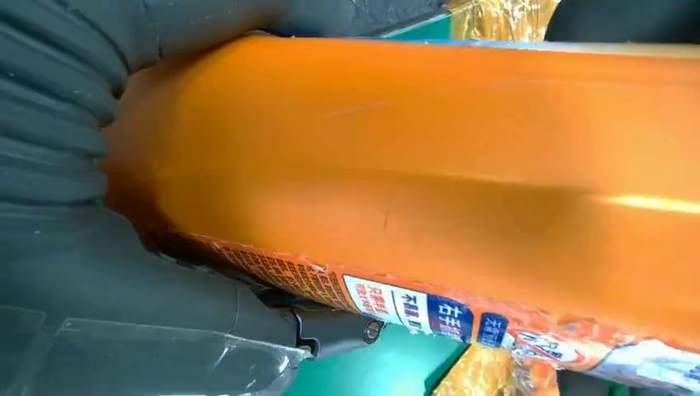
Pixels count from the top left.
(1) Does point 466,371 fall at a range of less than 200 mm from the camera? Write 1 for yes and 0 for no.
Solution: 0
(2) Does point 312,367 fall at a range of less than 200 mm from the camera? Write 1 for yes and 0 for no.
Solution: 0
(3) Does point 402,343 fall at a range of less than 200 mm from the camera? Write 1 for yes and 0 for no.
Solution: 0
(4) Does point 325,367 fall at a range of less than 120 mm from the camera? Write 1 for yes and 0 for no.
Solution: 0
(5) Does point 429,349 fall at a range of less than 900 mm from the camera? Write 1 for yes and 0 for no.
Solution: 1
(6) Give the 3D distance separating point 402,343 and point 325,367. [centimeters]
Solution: About 8.6 cm
